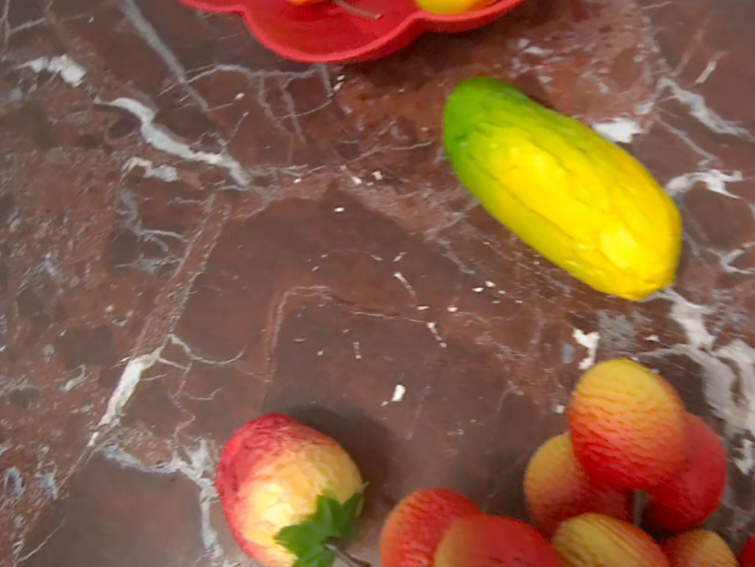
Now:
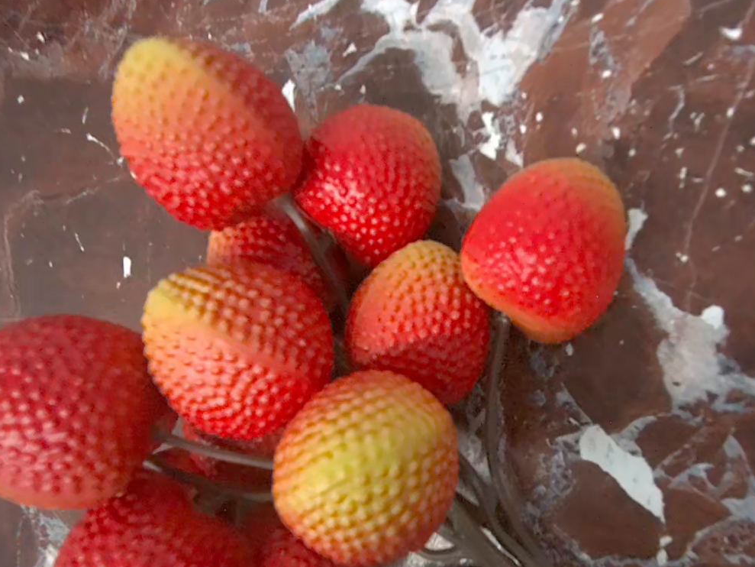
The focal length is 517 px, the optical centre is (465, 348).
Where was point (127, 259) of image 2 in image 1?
[401, 387]
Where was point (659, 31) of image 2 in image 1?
out of view
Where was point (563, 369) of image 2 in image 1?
out of view
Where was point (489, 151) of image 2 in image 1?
[743, 468]
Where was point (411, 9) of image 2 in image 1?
[709, 338]
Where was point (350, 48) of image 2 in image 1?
[652, 337]
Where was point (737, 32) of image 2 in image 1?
out of view
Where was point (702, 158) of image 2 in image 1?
out of view
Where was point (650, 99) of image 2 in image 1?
out of view
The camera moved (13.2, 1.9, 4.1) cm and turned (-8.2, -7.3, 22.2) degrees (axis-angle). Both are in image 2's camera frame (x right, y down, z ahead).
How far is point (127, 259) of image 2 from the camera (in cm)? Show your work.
Same point in image 1: (401, 387)
Lens distortion: small
With the camera's turn undone = (401, 387) rotated by (8.2, 7.3, -22.2) degrees = (471, 323)
Parallax in x = 471 - 127 = 344 px
Pixels from centre = 471 - 465 = 6 px
Depth = (focal length × move right - pixels from centre × move ahead) / parallax = (517 × 13.2 - 6 × 4.1) / 344 = (6824.4 - 24.6) / 344 = 6799.8 / 344 = 19.8 cm
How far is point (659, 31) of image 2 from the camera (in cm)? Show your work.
Same point in image 1: out of view, so can't triangulate
Estimated depth ≈ 13.4 cm
